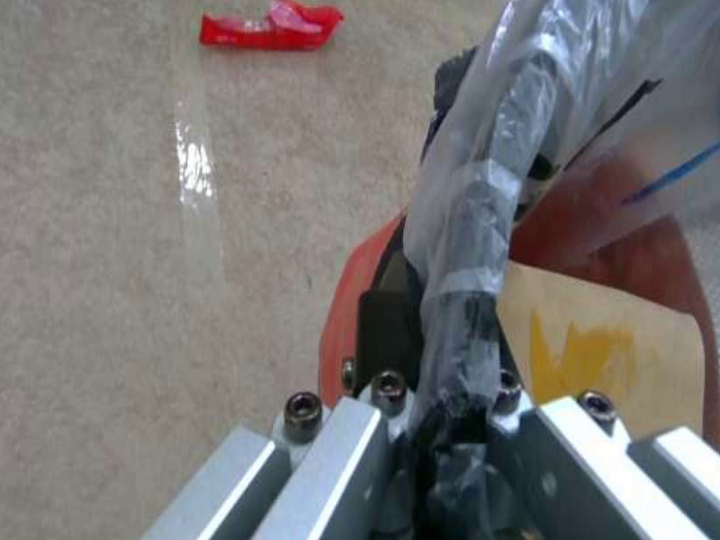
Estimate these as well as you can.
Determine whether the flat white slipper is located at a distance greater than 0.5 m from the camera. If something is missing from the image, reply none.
none
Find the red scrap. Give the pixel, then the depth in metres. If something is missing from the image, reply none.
(270, 25), 0.66 m
